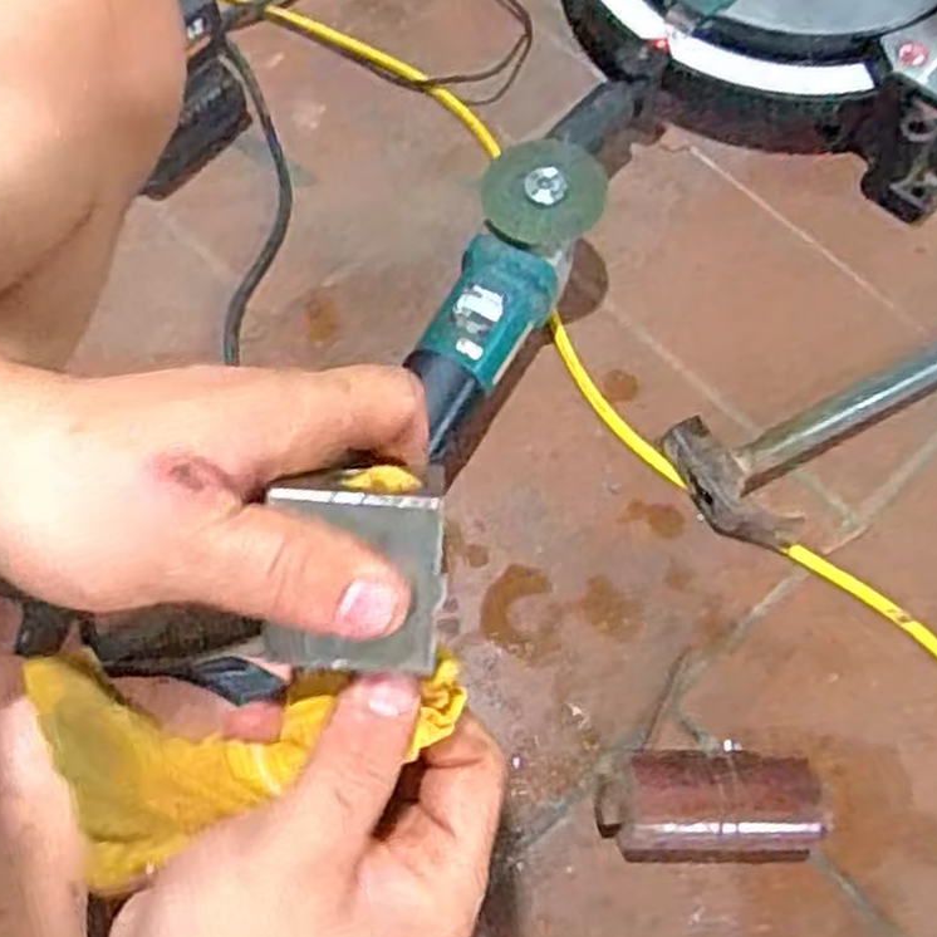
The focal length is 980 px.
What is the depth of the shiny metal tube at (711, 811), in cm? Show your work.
Edge pixels: (595, 804), (825, 806)
True size: about 14.0 cm
Size in pixels = sqrt((825 - 595)^2 + (806 - 804)^2) = 230 px
Depth = focal length * true size / size in pixels = 980 * 14.0 / 230 = 59.7 cm
